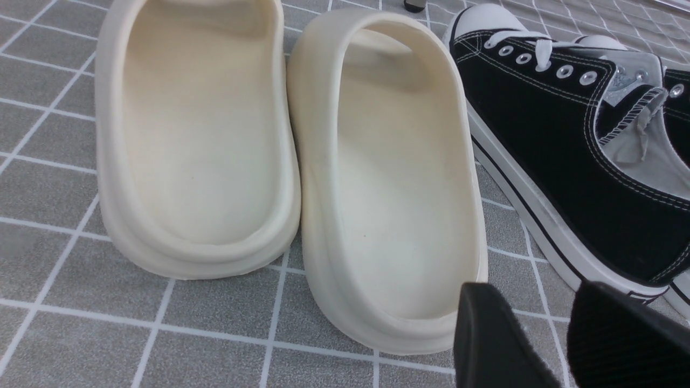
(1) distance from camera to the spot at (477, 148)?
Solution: 0.344 m.
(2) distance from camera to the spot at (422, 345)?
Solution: 0.211 m.
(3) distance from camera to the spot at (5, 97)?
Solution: 0.268 m.
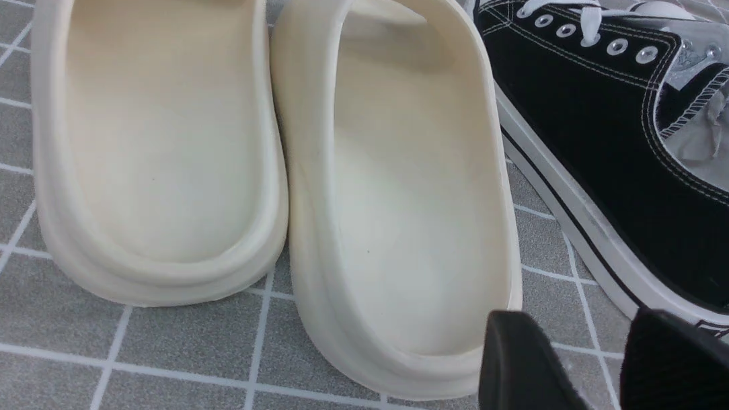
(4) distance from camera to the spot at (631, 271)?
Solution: 0.274 m.
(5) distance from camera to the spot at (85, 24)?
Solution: 0.273 m.
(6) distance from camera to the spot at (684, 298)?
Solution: 0.261 m.
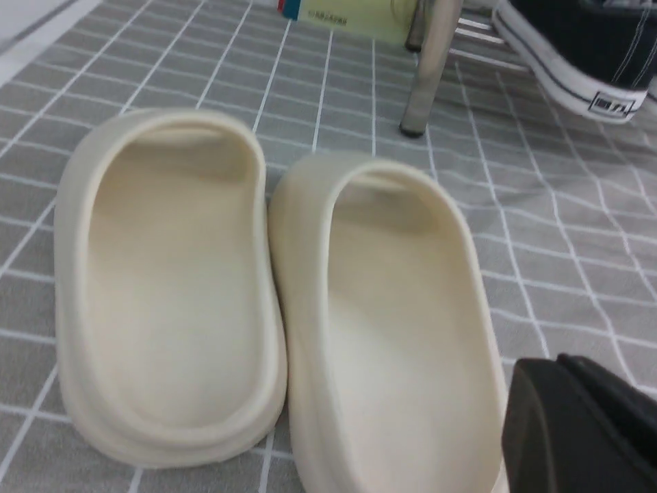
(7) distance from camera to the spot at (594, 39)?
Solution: 0.440 m.
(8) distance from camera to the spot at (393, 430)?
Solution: 0.254 m.
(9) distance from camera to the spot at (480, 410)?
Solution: 0.262 m.
